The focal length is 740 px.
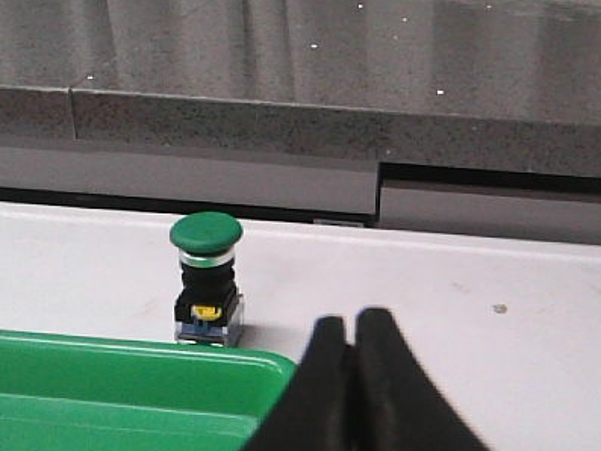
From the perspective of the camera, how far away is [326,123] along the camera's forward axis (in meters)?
0.520

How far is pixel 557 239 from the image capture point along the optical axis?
1.799 ft

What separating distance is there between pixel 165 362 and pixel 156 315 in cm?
8.0

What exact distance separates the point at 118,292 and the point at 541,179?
30.1 centimetres

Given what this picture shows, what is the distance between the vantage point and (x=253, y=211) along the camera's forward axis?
1.913 ft

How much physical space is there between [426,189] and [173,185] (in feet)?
0.637

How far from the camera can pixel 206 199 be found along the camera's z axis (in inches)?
22.98

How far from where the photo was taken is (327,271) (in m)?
0.508

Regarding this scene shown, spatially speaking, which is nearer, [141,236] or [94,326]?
[94,326]

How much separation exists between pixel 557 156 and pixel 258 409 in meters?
0.268

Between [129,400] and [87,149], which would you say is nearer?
[129,400]

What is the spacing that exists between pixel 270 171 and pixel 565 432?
28.1cm

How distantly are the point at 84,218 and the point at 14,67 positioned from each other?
132mm

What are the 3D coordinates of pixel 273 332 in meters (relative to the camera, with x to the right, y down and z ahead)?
(-0.016, 0.063, 0.451)

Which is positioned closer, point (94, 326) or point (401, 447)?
point (401, 447)

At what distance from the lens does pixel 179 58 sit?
613 mm

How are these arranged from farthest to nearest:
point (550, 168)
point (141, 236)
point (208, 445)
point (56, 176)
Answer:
point (56, 176)
point (141, 236)
point (550, 168)
point (208, 445)

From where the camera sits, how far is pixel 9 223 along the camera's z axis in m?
0.570

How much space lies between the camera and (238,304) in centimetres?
43.4

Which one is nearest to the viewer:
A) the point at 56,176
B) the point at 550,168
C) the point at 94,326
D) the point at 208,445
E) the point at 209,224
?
the point at 208,445

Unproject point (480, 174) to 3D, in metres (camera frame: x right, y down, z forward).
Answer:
(0.132, -0.037, 0.540)

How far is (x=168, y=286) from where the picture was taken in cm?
49.6

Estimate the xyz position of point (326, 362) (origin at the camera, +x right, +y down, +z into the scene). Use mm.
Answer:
(3, 17, 97)
